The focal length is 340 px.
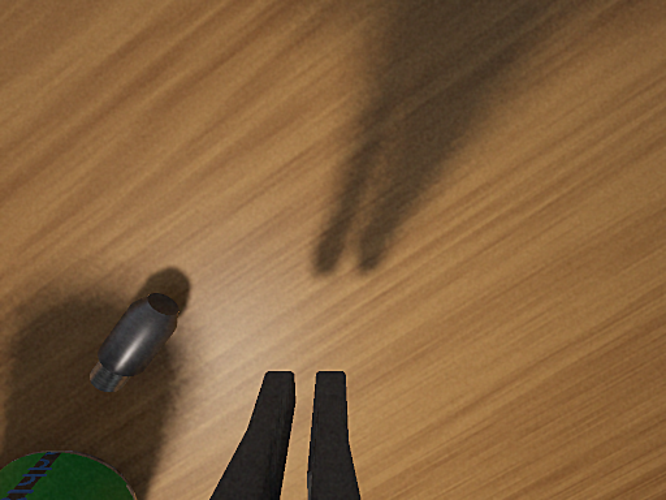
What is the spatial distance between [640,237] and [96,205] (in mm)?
223

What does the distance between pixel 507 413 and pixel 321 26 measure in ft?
0.616

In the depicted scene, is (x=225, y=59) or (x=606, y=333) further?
(x=606, y=333)

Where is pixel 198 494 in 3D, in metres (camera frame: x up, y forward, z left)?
(-0.121, 0.168, 0.067)

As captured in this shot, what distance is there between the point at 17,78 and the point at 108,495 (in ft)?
0.551

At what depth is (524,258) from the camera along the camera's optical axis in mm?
146

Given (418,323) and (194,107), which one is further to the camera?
(418,323)

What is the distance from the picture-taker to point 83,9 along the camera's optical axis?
11.2 centimetres

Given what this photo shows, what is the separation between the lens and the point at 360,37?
11.9 cm

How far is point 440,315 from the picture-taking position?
0.493ft

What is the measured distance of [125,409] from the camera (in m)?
0.153

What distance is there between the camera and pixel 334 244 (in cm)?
13.9

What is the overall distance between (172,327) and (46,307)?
0.055 meters

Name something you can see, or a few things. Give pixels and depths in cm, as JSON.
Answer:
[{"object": "plug", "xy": [134, 341], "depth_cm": 12.4}]

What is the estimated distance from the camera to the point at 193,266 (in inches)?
5.40

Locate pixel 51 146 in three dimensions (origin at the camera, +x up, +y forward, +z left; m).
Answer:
(0.037, 0.122, 0.101)

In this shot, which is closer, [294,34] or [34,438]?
[294,34]

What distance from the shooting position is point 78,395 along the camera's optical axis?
0.490 ft
